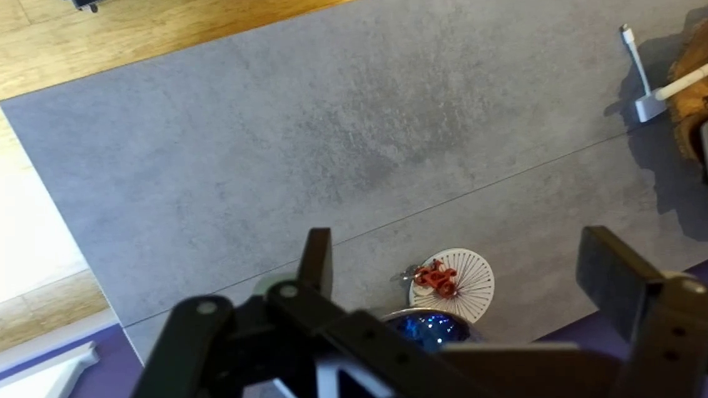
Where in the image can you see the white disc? (476,278)
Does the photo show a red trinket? yes
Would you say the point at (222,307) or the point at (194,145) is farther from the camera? point at (194,145)
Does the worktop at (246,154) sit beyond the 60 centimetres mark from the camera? no
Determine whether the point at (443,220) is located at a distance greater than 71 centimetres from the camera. no
